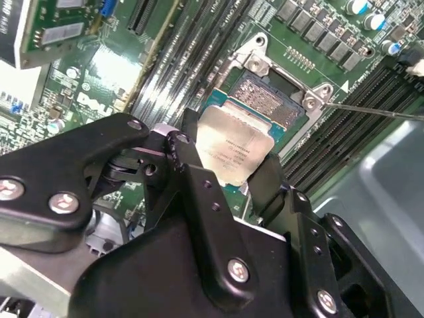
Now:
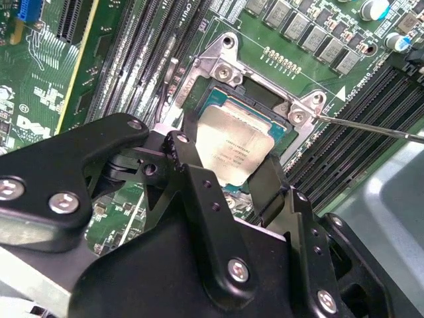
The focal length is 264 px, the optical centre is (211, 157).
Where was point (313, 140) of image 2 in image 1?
[320, 124]
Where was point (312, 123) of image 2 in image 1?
[320, 109]
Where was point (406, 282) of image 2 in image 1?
[389, 232]
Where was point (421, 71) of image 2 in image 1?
[406, 70]
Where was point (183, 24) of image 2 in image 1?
[226, 25]
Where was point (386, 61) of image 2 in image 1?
[381, 62]
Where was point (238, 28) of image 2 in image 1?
[268, 30]
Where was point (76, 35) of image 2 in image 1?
[145, 29]
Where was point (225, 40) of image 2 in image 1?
[257, 39]
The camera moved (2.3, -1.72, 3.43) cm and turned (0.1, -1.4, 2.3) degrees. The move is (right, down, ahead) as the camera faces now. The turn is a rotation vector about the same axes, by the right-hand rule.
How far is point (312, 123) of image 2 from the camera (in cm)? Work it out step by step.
Match in image 1: (320, 109)
Lens distortion: small
Corrected for the turn = (320, 109) rotated by (-0.1, 1.4, -2.3) degrees = (326, 104)
Shift in y = 104 - 123 = -19 px
Pixels from centre = 104 - 157 = -53 px
Depth = (focal length × move down - pixels from centre × move ahead) / shift = (264 × (-1.72) - (-53) × 3.43) / (-19) = (-454.08 - (-181.79)) / (-19) = -272.29 / (-19) = 14.3 cm
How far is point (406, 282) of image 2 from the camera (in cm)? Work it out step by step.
Match in image 1: (389, 232)
Lens distortion: small
Corrected for the turn = (389, 232) rotated by (-0.1, 1.4, -2.3) degrees = (402, 226)
Shift in y = 226 - 282 = -56 px
Pixels from centre = 226 - 157 = 69 px
Depth = (focal length × move down - pixels from centre × move ahead) / shift = (264 × (-1.72) - 69 × 3.43) / (-56) = (-454.08 - 236.67) / (-56) = -690.75 / (-56) = 12.3 cm
